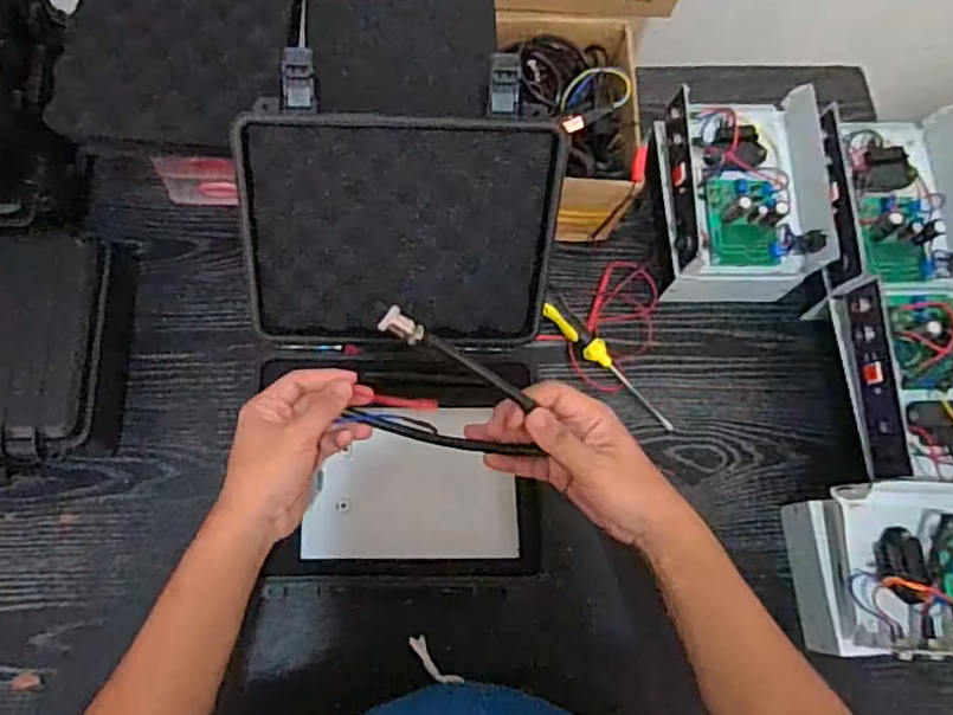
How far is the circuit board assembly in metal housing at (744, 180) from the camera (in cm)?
78.2
